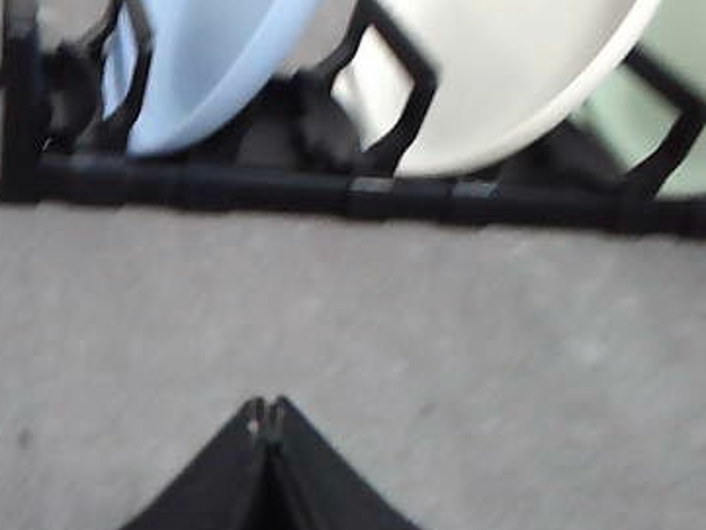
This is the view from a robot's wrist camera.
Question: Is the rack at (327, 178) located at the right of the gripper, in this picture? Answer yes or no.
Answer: Yes

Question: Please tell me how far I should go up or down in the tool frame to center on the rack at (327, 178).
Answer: 4.5 cm down

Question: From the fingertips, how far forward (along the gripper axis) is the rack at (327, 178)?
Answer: 29.1 cm

